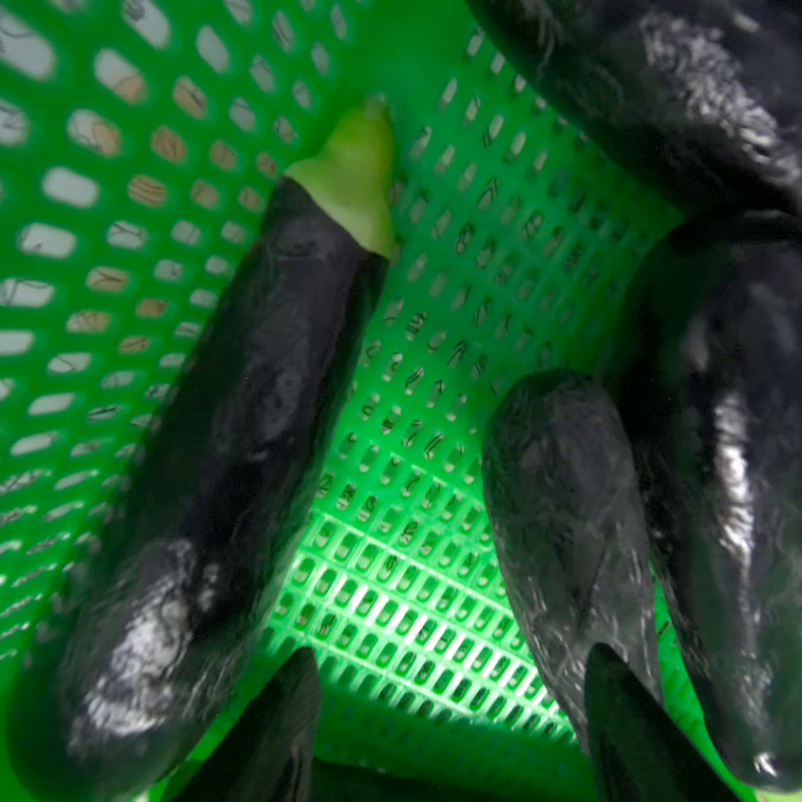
Operator: Which direction, right or left, do you sweep the dark long eggplant at pixel (727, 389) to get it closer to the gripper, as the camera sees it? Return JSON.
Robot: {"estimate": "left"}
Operator: If you push the glossy dark purple eggplant at pixel (705, 89) sideways from its right side, as seen from the camera, does it move away from the gripper or toward the gripper? Return JSON.
Robot: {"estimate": "toward the gripper"}
Operator: In the camera's view, would moving the gripper a little to the right bring it sideways nearer to the dark long eggplant at pixel (727, 389)? Return JSON.
Robot: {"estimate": "yes"}
Operator: To bring the glossy dark purple eggplant at pixel (705, 89) within the gripper's grasp, should the gripper travel toward the camera image's left side? Return JSON.
Robot: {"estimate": "no"}
